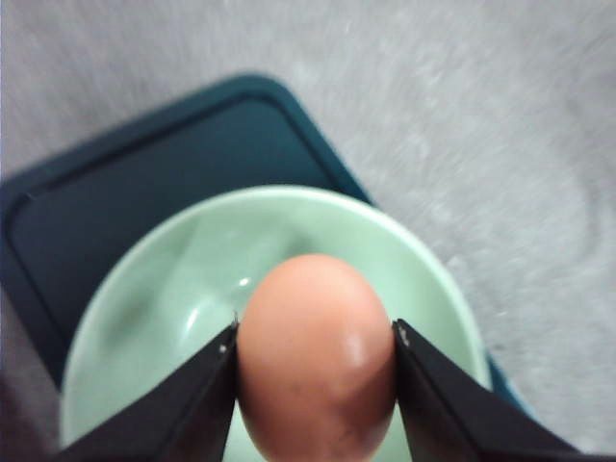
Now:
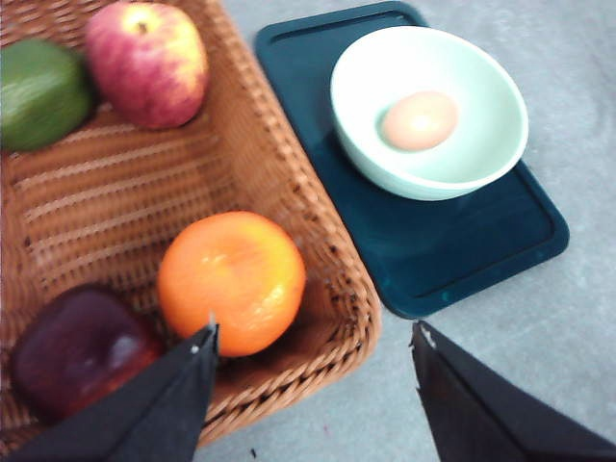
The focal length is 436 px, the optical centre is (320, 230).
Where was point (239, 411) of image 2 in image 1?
out of view
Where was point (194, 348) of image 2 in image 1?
on the gripper
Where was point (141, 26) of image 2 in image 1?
out of view
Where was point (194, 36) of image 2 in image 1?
out of view
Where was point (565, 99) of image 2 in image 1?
[538, 194]
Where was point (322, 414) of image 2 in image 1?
out of view
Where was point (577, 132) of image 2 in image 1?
[564, 253]
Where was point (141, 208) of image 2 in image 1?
out of view
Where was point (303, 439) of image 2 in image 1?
out of view
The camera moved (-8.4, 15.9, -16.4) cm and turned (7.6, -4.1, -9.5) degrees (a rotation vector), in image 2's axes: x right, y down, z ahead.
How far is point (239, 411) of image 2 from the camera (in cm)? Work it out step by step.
Same point in image 1: out of view, so can't triangulate
Depth ~ 19.8 cm
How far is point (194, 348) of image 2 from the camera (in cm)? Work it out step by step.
Same point in image 1: it moves with the camera, so can't triangulate
Depth ~ 10.7 cm
